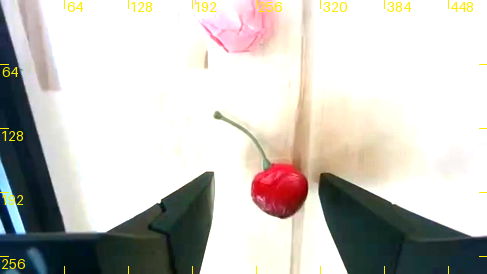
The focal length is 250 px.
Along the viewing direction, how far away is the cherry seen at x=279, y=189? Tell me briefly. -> About 10.2 cm from the camera.
